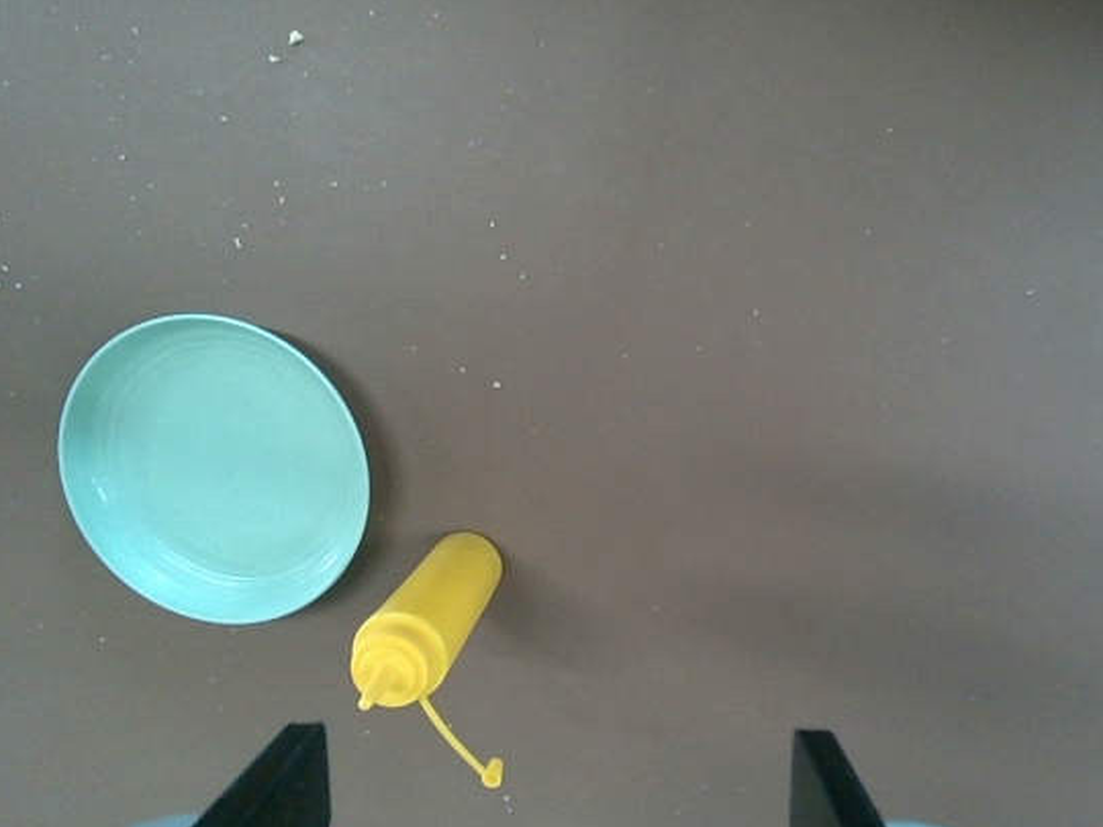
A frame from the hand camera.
Question: If someone slid the mint-green plate at (213,454) over to the bottle, would it travel up or down in the frame?
Answer: down

Question: which way does the bottle need to move to get to the mint-green plate at (213,454)? left or right?
Answer: left

